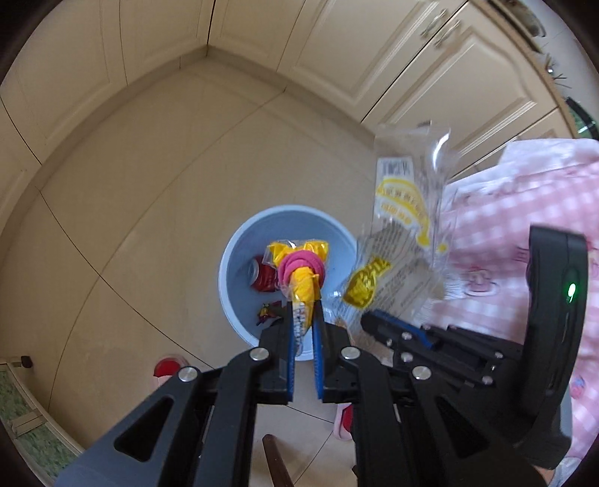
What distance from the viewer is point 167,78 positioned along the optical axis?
63.6 centimetres

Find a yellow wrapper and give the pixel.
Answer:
(305, 285)

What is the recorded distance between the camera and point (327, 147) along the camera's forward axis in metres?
0.779

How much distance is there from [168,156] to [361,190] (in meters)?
0.650

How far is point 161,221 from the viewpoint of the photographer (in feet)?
1.721

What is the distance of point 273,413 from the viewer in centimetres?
49.5

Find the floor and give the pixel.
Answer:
(131,225)

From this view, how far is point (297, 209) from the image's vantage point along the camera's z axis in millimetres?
373

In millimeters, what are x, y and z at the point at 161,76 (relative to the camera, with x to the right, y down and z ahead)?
(-585, -724, 615)

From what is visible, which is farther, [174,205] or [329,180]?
[329,180]

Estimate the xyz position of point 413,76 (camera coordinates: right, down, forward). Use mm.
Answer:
(353, -552, 512)

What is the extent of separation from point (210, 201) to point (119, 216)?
10.77 inches

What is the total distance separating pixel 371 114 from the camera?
72.2 cm

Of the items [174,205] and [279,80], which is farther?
[279,80]

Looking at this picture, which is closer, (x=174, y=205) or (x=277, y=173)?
(x=174, y=205)

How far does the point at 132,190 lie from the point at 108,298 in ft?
1.005

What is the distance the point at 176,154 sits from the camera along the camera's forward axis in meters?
0.582

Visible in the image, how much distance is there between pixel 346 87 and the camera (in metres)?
0.670

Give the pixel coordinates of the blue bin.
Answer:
(232, 262)

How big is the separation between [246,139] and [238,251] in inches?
19.04
